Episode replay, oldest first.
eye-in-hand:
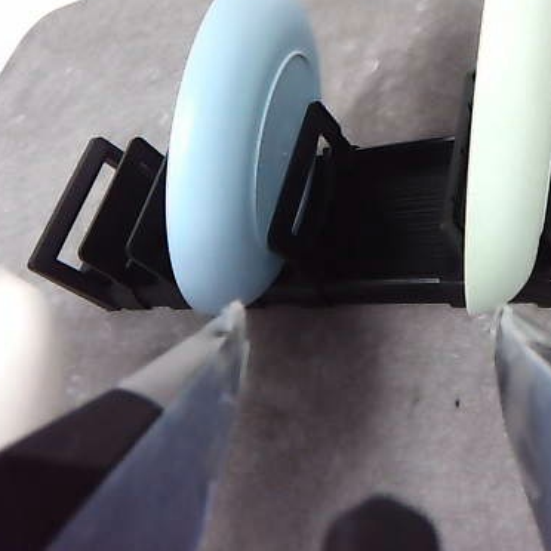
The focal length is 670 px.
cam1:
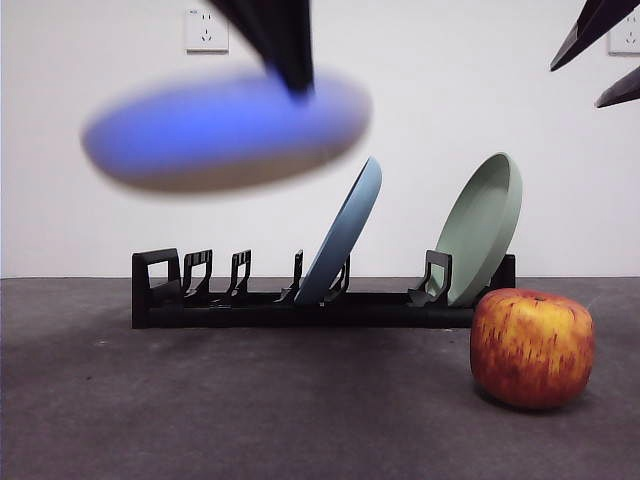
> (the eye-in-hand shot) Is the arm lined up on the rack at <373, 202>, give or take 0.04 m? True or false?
false
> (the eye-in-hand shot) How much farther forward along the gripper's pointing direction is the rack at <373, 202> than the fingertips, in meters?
0.311 m or so.
